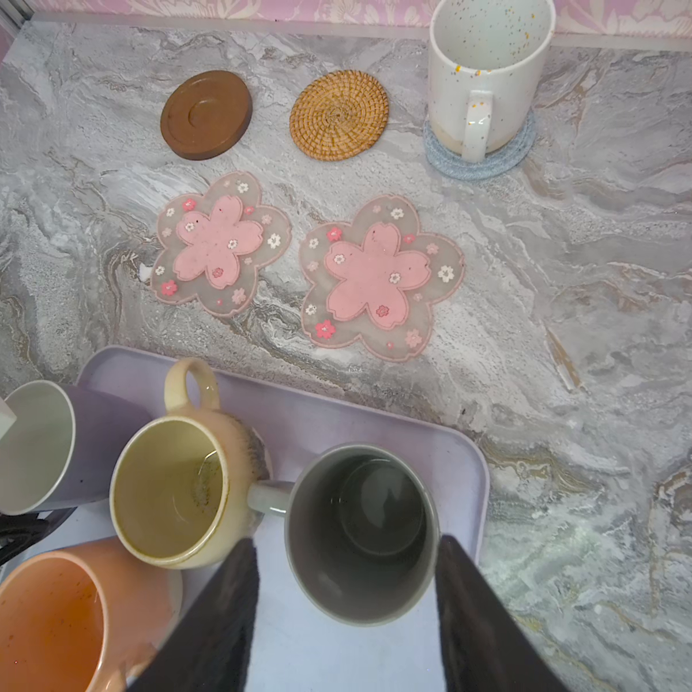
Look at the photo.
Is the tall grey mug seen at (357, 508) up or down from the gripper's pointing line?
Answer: down
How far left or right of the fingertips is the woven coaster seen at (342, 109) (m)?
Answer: right by 0.005
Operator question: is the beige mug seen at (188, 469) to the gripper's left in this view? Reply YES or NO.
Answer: YES
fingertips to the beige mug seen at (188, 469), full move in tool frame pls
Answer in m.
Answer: left by 0.121; down by 0.142; forward by 0.174
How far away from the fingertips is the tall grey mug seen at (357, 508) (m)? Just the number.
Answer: 0.220
